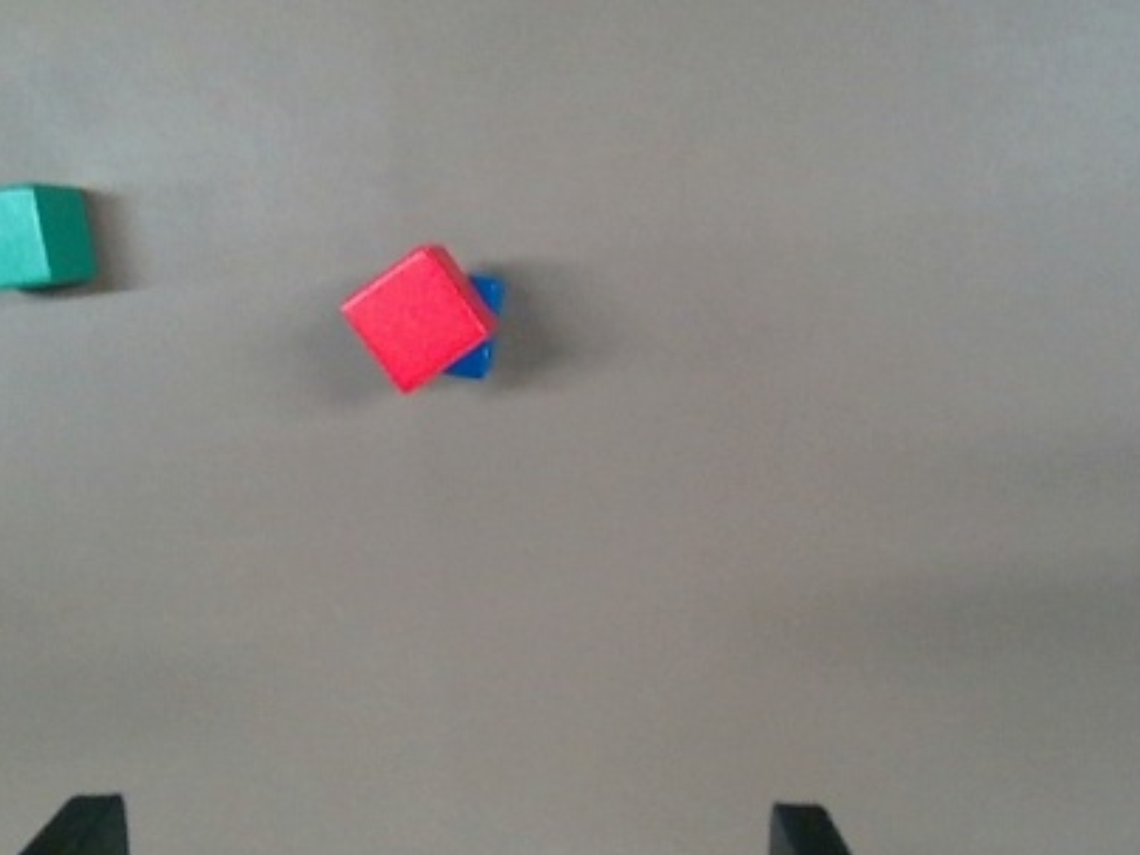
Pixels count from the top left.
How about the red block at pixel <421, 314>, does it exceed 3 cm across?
yes

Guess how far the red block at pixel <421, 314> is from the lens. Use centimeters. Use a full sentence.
The camera depth at the red block at pixel <421, 314> is 48.1 cm.

